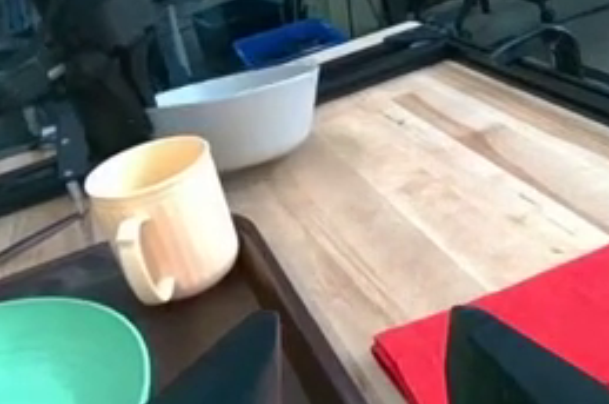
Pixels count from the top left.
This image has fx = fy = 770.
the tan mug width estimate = 0.08 m
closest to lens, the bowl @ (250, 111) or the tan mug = the tan mug
